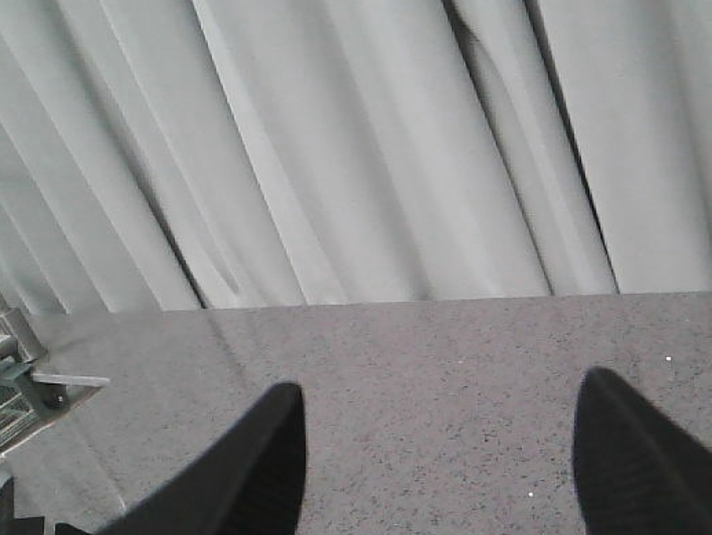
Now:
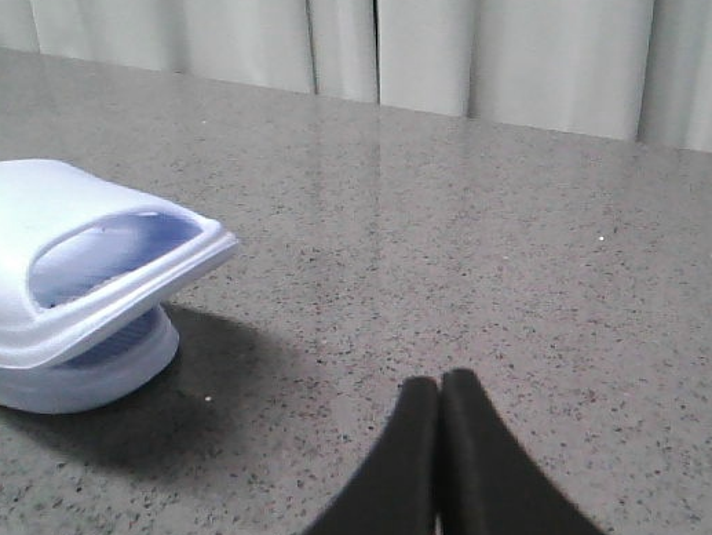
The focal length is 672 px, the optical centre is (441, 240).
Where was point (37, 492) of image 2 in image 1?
out of view
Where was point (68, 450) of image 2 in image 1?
out of view
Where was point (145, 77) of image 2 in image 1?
[397, 313]
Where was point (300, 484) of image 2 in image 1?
out of view
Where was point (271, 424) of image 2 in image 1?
out of view
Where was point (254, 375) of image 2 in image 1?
out of view
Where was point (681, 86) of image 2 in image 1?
out of view
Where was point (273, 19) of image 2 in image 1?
[497, 239]
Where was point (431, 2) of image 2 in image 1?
[651, 189]
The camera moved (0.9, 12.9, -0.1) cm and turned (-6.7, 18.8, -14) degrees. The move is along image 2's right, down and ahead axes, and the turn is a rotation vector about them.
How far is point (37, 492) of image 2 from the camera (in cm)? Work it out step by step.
Same point in image 1: out of view, so can't triangulate
Depth by eye ≈ 26.7 cm
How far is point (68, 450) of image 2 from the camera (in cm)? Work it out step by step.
Same point in image 1: out of view, so can't triangulate
Depth by eye ≈ 28.7 cm
